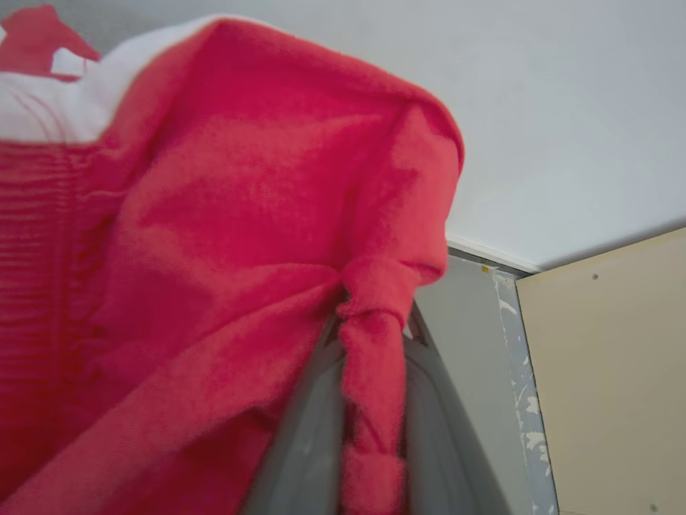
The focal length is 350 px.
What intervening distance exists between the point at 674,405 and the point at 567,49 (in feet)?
1.65

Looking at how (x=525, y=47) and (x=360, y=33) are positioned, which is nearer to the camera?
(x=525, y=47)

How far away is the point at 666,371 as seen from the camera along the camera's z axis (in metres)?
0.45

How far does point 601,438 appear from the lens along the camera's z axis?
501 mm

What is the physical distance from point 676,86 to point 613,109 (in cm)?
6.3

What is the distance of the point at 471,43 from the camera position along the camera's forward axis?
330 millimetres

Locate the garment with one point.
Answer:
[215,251]

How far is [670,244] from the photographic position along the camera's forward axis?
49.4 cm

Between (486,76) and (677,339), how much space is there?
18.58 inches

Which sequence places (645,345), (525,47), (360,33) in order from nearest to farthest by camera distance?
(525,47) < (360,33) < (645,345)

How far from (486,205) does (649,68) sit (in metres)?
0.27

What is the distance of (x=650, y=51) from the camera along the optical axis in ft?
0.97

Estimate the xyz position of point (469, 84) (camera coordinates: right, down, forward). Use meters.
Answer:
(0.139, -0.192, 0.373)

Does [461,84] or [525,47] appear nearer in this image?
[525,47]

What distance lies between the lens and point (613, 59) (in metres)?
0.31

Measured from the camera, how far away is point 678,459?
416 mm

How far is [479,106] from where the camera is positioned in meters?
0.39

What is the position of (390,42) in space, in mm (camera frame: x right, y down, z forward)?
(49, -224, 359)
